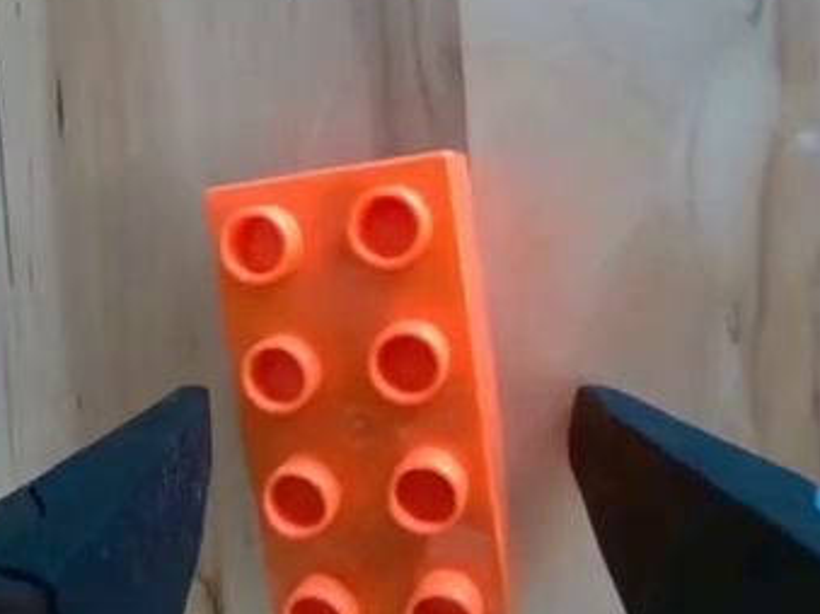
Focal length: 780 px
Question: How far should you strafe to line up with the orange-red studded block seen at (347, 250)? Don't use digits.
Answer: one centimetre to the left

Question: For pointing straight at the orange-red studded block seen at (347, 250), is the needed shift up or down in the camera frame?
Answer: up

